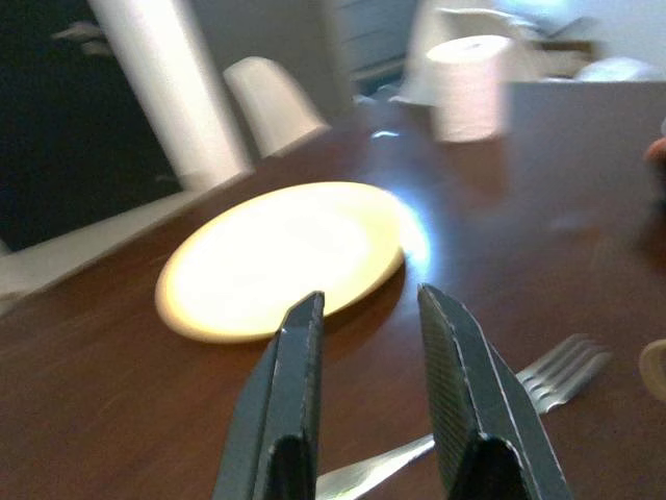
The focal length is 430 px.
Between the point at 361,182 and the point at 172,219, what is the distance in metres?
0.226

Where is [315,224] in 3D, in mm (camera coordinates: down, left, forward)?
(-23, 18, 397)

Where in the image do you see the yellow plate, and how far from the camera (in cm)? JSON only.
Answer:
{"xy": [280, 255], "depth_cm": 37.3}

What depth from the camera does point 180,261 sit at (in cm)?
37.8

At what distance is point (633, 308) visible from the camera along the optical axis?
9.32 inches

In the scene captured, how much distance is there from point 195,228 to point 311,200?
0.455 ft

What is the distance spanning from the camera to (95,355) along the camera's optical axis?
320 millimetres

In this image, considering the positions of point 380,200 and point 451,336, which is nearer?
point 451,336

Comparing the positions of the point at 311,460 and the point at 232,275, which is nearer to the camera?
the point at 311,460

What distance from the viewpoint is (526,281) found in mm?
276

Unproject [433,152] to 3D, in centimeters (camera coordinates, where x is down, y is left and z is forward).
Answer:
(-10.9, -11.1, 47.7)

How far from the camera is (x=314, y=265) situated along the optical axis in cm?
34.7

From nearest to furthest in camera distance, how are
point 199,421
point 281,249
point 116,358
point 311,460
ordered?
point 311,460 → point 199,421 → point 116,358 → point 281,249

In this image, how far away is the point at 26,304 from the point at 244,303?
0.837 ft

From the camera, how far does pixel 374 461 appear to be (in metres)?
0.202

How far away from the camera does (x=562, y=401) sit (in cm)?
20.1

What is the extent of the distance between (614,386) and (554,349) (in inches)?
1.26

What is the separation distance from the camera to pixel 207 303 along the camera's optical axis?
1.077ft
